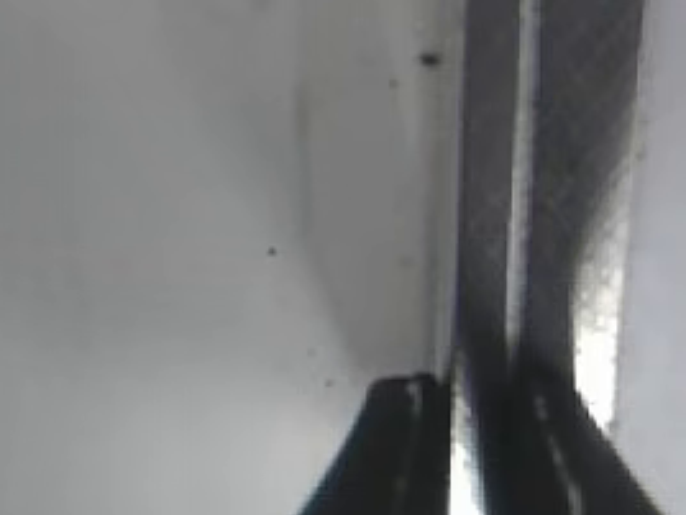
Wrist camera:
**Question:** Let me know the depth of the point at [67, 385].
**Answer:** roughly 124mm

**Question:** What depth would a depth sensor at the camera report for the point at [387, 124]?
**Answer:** roughly 111mm

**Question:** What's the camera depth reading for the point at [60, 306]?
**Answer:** roughly 120mm

